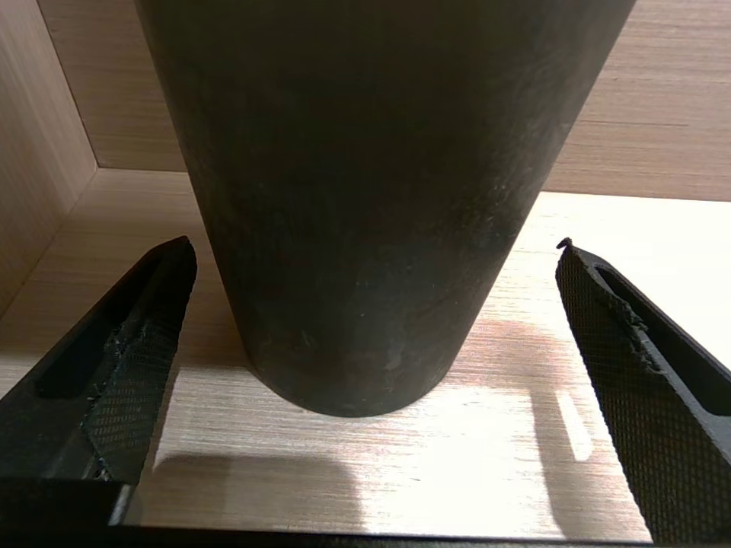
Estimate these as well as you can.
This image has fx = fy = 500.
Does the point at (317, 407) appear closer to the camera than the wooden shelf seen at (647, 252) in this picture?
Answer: yes
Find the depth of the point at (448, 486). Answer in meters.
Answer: 0.115 meters
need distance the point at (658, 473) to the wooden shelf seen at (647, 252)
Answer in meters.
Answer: 0.126 meters
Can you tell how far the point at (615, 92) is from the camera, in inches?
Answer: 6.9 inches
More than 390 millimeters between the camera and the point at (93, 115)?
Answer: no
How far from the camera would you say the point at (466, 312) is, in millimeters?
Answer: 103 millimeters
